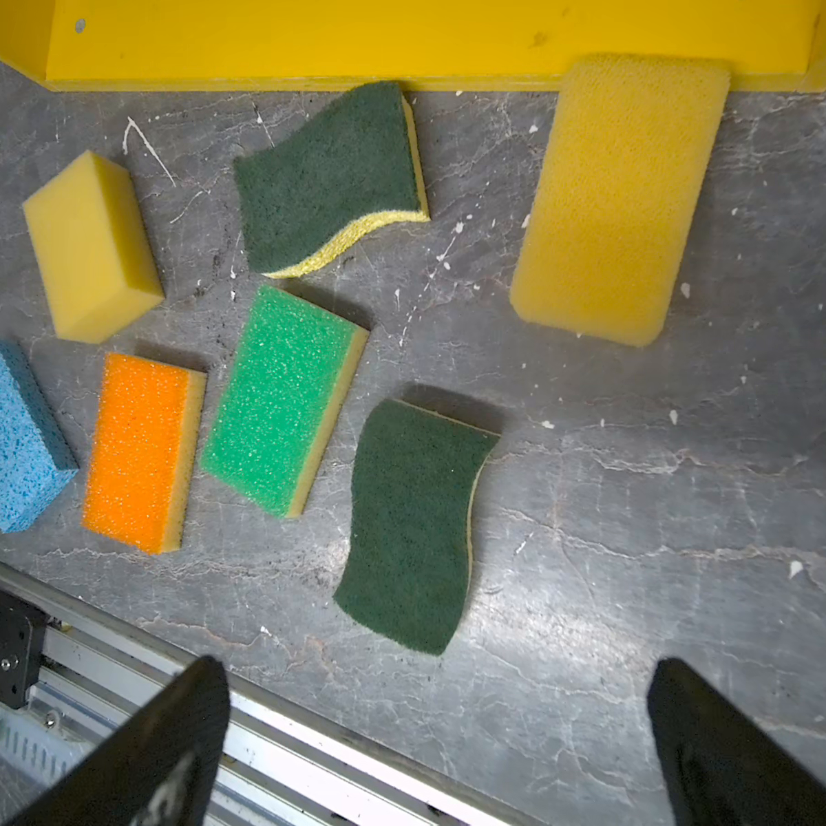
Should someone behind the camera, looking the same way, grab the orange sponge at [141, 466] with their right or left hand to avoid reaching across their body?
Left

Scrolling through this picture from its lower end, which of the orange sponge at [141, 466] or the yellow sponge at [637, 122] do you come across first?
The orange sponge

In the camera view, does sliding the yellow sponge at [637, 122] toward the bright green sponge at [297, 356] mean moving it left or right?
Left

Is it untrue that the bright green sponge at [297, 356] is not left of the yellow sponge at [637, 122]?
Yes

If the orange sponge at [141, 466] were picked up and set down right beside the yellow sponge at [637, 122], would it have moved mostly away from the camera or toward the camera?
Toward the camera

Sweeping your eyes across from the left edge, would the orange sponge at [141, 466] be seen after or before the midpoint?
Before

